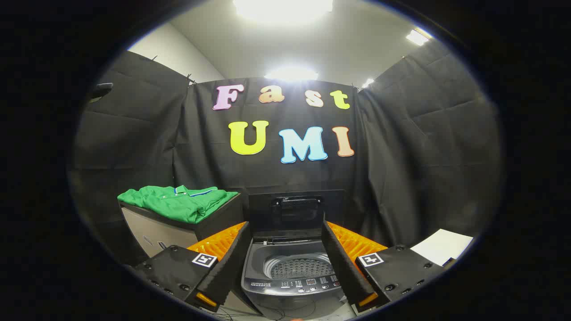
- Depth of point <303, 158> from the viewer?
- Approx. 1.095 metres
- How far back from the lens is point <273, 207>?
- Approx. 0.507 metres
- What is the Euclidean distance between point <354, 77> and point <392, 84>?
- Approx. 2.127 metres
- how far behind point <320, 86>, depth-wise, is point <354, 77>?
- Approx. 1.042 metres
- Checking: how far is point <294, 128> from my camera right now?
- Approx. 1.135 metres
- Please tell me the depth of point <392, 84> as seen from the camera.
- Approx. 0.765 metres
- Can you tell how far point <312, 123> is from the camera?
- Approx. 1.151 metres
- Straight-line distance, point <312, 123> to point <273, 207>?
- Approx. 0.905 metres
